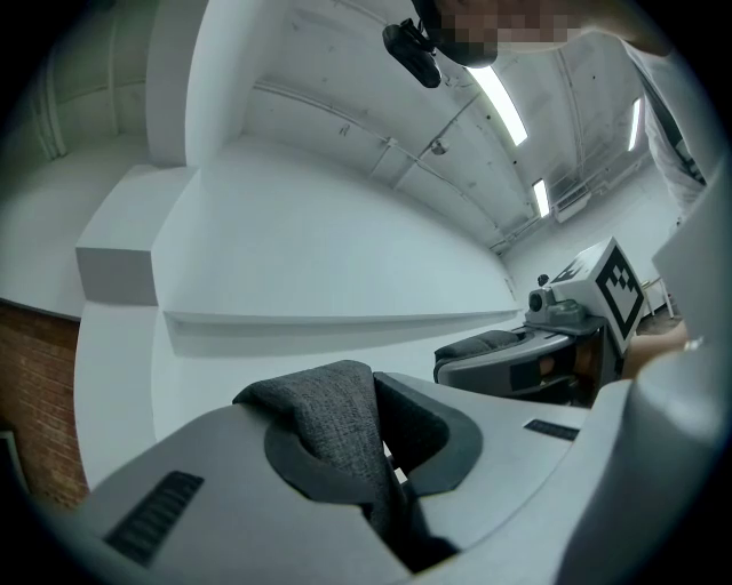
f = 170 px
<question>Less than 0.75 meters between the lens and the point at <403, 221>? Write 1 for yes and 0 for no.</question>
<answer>0</answer>
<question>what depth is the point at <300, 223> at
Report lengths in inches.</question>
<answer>Somewhere near 37.5 inches.</answer>
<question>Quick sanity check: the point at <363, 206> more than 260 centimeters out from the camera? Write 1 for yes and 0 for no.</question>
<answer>0</answer>
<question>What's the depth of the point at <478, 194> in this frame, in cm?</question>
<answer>Maybe 220.8 centimeters.</answer>
